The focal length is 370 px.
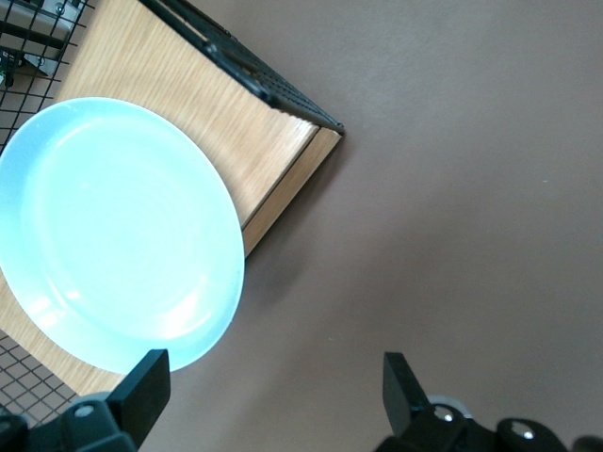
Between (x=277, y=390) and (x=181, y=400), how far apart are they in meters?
0.139

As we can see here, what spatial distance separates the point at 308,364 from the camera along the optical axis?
43.1cm

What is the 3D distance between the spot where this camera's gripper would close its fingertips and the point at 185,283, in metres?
0.112

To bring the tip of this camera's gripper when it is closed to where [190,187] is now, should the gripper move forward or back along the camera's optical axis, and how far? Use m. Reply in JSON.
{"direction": "forward", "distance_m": 0.065}

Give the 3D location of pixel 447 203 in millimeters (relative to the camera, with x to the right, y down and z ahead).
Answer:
(141, -23, 357)

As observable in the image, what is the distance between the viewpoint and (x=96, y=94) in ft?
0.765

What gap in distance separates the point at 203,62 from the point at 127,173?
0.087 meters

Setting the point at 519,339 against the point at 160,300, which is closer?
the point at 160,300

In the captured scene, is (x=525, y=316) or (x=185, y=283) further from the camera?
(x=525, y=316)

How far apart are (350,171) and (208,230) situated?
0.184 metres

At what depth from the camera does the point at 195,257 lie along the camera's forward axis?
24.2 cm

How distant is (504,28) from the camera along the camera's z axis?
0.314 m

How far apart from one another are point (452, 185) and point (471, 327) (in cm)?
15.2

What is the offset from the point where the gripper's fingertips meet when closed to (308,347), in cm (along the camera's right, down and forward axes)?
(1.6, 8.0, 26.2)

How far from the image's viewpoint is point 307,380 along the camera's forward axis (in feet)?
1.430

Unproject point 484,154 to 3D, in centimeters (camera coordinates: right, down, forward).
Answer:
(17.0, -6.8, 34.0)

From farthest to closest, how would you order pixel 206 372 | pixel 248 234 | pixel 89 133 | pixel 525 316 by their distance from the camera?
pixel 206 372 > pixel 525 316 > pixel 248 234 > pixel 89 133

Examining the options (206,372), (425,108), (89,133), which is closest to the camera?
(89,133)

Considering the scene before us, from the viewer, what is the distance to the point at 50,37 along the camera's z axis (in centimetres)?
37.5

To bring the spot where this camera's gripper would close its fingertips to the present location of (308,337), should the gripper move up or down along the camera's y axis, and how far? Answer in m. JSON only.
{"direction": "down", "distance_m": 0.068}

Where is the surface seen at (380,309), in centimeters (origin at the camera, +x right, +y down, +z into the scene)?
(8.3, 8.9, 39.7)

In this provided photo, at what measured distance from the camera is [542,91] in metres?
0.319

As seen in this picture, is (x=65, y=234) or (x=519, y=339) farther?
(x=519, y=339)

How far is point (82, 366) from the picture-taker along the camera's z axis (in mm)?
288

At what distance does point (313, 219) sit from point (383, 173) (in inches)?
3.45

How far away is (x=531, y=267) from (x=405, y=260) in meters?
0.120

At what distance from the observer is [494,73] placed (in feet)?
1.062
